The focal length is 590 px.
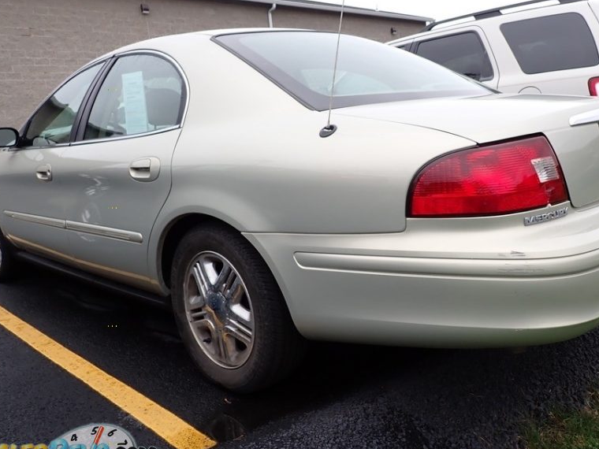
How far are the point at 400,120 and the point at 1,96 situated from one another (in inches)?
552

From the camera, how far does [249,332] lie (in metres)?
2.29

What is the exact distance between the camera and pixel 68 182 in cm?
319

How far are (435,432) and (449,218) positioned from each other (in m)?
0.80

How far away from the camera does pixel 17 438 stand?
7.37 ft

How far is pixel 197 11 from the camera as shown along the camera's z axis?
16.4 metres

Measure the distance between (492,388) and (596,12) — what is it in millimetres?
3858

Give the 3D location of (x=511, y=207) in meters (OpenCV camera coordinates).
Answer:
(0.63, -0.05, 1.72)

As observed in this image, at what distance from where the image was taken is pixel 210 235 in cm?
233

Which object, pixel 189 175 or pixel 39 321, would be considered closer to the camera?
pixel 189 175

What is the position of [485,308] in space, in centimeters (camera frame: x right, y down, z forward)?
(54, 25, 170)

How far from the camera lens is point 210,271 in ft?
7.93

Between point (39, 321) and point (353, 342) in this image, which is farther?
point (39, 321)

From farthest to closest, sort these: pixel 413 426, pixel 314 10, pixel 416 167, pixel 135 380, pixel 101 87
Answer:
1. pixel 314 10
2. pixel 101 87
3. pixel 135 380
4. pixel 413 426
5. pixel 416 167

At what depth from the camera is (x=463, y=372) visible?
2.43 m

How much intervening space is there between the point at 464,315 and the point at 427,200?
0.36 meters

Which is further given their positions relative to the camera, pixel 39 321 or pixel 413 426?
pixel 39 321

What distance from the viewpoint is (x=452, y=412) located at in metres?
2.16

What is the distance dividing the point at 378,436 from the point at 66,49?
575 inches

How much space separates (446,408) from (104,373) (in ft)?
5.08

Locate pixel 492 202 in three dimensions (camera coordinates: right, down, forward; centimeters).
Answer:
(58, -7, 172)

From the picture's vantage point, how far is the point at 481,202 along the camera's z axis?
172cm

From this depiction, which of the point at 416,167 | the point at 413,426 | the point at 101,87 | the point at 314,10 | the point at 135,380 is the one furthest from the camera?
the point at 314,10
